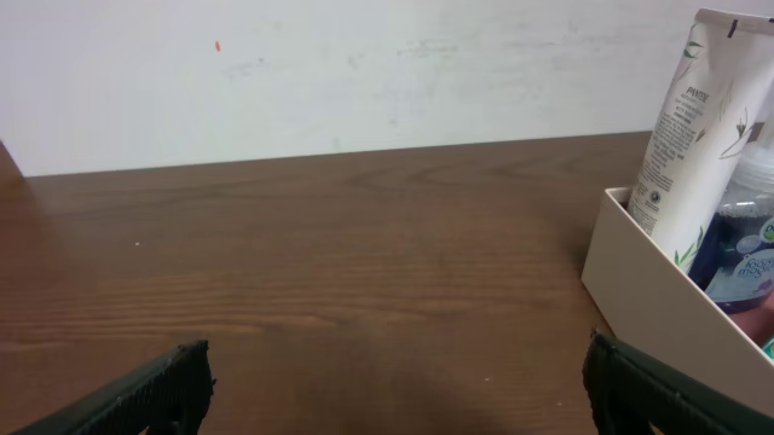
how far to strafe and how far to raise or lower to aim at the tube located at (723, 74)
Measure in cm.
17.9 centimetres right / 5.0 centimetres up.

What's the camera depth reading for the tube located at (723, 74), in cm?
20.8 centimetres.

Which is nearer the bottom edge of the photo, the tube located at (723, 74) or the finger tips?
The finger tips.

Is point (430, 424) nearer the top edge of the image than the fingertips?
No.

